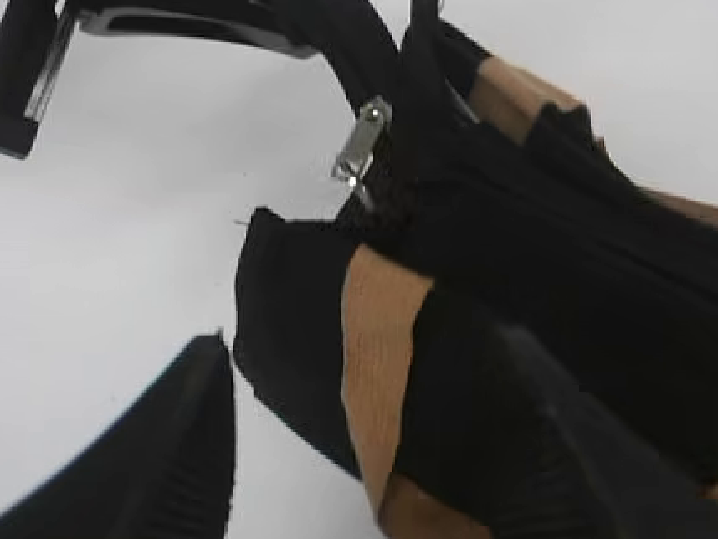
how about the point at 680,405, is it farther than 300 millimetres from the camera
(yes/no)

no

Which is closer to where the photo was taken from, the point at 374,420 or the black bag at 583,273?

the black bag at 583,273

dist the black bag at 583,273 to the point at 168,158?

285 millimetres

